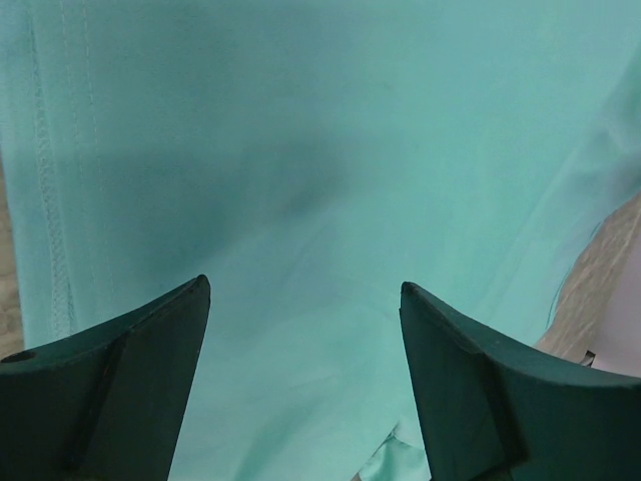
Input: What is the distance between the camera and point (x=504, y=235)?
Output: 12.9 inches.
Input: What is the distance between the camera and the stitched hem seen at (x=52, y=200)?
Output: 5.5 inches.
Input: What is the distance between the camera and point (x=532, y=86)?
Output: 10.6 inches.
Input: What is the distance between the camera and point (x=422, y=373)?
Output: 4.6 inches.
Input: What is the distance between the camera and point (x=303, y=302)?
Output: 8.9 inches.
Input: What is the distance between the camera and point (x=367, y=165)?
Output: 8.4 inches.
